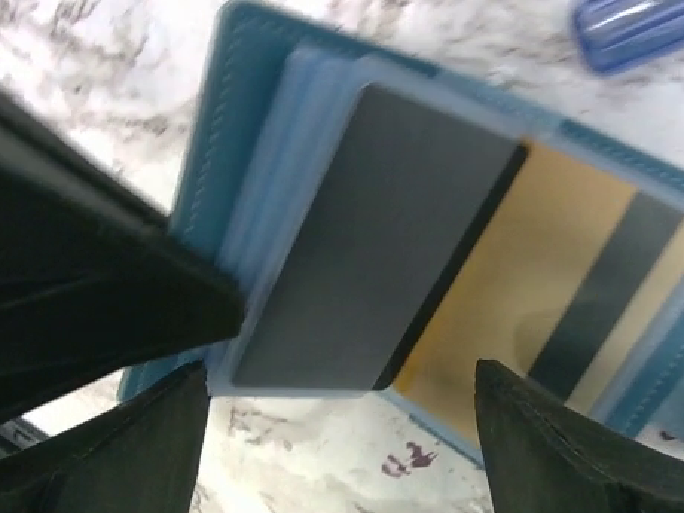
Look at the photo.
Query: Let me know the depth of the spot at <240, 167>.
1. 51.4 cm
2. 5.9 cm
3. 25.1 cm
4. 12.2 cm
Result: 4. 12.2 cm
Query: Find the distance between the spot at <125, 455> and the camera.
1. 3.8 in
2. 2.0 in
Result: 1. 3.8 in
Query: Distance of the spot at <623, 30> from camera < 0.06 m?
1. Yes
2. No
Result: 2. No
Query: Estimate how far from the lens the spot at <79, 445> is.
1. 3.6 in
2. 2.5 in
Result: 1. 3.6 in
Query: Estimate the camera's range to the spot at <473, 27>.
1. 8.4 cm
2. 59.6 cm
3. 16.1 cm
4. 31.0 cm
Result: 3. 16.1 cm
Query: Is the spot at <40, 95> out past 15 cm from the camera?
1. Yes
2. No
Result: 1. Yes
